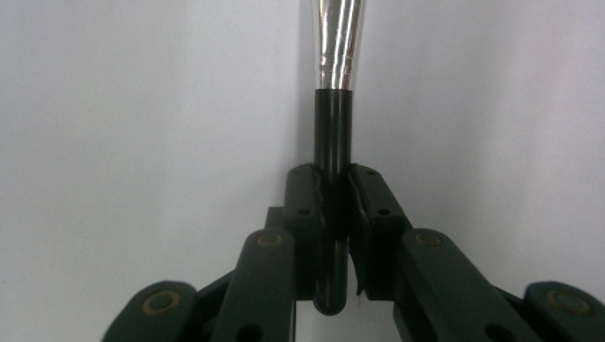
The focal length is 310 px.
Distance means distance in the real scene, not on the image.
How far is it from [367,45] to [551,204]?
85 millimetres

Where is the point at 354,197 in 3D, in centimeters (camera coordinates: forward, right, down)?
(8.1, 1.3, 0.7)

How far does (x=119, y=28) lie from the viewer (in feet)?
0.323

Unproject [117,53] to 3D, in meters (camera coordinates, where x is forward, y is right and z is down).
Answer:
(0.100, -0.060, -0.038)

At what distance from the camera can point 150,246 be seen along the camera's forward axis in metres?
0.108

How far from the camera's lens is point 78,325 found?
0.366 ft

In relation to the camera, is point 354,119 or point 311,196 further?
point 354,119

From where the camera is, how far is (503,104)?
10.4cm

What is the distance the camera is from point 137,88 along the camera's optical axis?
0.101 metres

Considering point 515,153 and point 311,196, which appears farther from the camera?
point 515,153

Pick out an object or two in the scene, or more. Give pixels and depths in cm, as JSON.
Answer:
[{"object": "dark handle", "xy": [334, 142], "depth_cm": 8.6}, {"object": "silver ferrule", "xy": [339, 38], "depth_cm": 8.7}]

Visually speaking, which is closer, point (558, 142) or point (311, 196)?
point (311, 196)

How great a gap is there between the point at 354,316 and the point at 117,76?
11.6 cm

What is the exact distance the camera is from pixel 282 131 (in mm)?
104

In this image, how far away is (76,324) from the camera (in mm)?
111

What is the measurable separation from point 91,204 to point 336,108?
8.9 centimetres

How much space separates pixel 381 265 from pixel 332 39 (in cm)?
6.1

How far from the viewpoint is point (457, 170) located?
107mm
